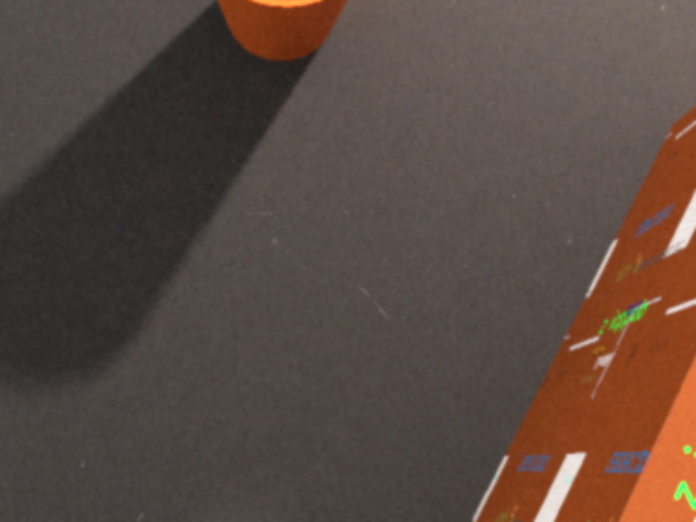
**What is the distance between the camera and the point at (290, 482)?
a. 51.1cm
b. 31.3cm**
a. 51.1cm

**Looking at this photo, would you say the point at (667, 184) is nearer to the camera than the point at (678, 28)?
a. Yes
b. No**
a. Yes

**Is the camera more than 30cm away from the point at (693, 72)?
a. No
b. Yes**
b. Yes

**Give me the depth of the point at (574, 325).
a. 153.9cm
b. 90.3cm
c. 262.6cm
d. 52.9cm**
d. 52.9cm

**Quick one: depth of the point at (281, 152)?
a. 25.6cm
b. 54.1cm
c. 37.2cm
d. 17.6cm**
b. 54.1cm

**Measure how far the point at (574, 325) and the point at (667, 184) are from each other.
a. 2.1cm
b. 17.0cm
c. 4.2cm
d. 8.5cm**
d. 8.5cm

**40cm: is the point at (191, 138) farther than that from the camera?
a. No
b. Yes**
b. Yes

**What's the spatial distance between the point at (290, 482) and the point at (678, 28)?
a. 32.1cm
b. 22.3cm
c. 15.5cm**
a. 32.1cm

